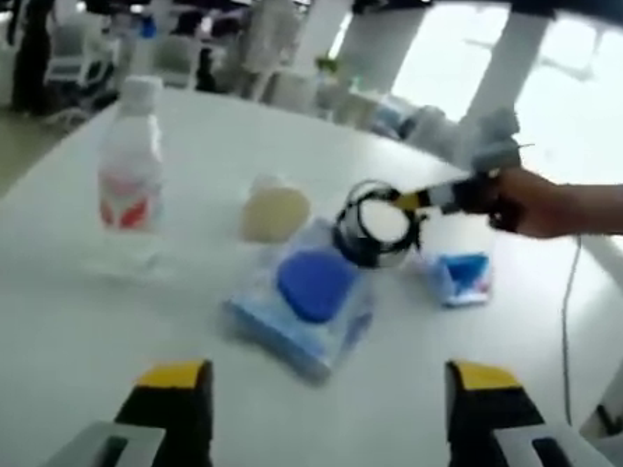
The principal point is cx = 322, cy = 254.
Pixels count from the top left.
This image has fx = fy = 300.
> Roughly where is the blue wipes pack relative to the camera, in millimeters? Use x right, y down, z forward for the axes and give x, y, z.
-23, 53, 273
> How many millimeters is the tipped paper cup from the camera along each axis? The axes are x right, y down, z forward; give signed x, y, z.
-55, -39, 331
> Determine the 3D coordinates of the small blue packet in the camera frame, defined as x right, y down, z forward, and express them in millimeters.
218, 54, 414
